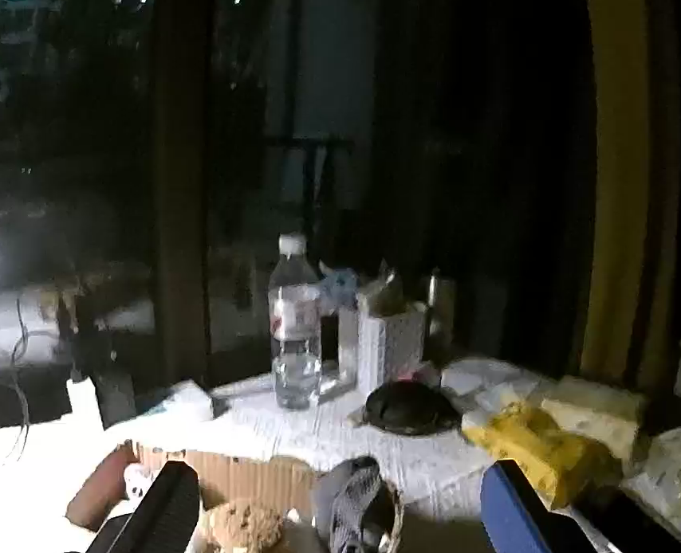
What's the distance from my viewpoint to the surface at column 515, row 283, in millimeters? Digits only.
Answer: 1072
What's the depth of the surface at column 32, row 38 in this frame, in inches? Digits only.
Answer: 19.8
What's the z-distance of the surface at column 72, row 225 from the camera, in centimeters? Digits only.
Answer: 58.6
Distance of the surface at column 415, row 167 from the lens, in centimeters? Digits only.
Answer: 87.6
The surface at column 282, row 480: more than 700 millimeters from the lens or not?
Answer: No.
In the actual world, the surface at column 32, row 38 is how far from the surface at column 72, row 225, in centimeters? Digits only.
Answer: 27.2
